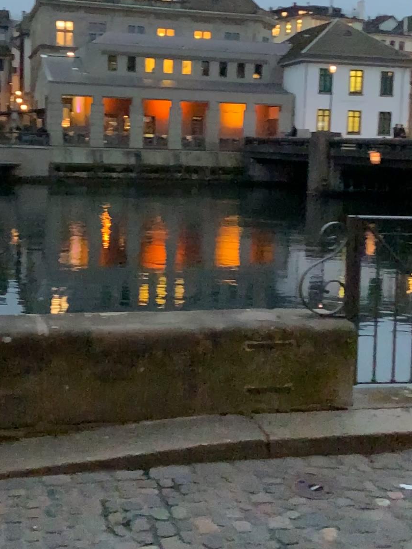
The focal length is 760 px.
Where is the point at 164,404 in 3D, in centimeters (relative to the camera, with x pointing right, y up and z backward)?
(-22, -66, -400)

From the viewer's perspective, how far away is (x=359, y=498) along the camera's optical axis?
11.0ft

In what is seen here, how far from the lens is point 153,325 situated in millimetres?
4063

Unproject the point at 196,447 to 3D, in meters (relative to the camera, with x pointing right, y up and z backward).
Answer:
(-0.05, -0.83, -3.80)

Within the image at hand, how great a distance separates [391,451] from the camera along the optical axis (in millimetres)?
3894

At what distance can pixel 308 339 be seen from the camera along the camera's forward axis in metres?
4.24

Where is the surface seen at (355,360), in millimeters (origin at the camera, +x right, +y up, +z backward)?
(832, -478, -4383)

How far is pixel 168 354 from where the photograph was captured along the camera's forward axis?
400 cm

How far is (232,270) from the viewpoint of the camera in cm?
427

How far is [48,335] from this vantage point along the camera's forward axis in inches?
152

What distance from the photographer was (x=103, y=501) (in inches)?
127

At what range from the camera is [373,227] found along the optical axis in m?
4.39
